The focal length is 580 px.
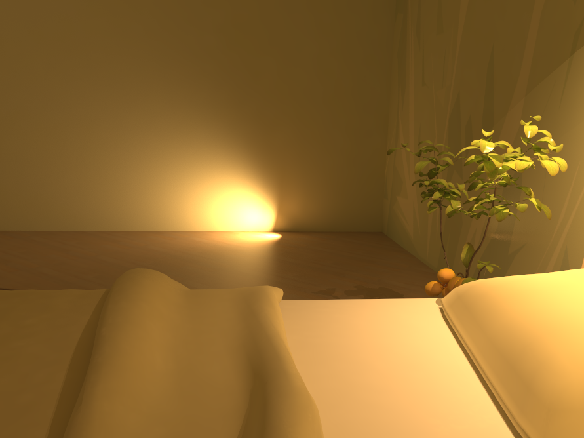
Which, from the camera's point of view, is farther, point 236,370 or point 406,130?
point 406,130

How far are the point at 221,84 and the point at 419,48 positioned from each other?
4.74ft

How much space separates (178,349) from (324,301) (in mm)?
579

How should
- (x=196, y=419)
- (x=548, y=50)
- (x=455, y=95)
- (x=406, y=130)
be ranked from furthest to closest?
1. (x=406, y=130)
2. (x=455, y=95)
3. (x=548, y=50)
4. (x=196, y=419)

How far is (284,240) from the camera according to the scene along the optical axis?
168 inches

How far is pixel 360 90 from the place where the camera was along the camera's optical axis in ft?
14.6

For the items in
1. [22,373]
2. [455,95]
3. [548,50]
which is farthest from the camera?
[455,95]

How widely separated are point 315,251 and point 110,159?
66.2 inches

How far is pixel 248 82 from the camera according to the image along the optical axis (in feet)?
14.2

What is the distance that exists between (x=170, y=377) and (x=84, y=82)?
3560mm

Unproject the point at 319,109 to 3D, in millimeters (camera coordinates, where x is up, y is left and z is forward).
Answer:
(837, -210, 4444)

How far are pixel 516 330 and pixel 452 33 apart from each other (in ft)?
8.23

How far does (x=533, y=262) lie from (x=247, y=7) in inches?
111

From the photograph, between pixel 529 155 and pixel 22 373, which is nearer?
pixel 22 373

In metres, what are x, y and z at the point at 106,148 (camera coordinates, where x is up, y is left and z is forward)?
(0.52, 1.37, 4.29)

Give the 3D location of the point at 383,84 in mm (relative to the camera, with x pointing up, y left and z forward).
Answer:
(1028, -699, 4471)

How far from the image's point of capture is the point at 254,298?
1521mm

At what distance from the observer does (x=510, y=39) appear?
267cm

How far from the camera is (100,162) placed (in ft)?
14.1

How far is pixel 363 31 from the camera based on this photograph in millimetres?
4377

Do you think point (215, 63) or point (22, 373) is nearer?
point (22, 373)

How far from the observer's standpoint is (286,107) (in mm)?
4407

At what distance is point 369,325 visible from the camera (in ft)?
5.04
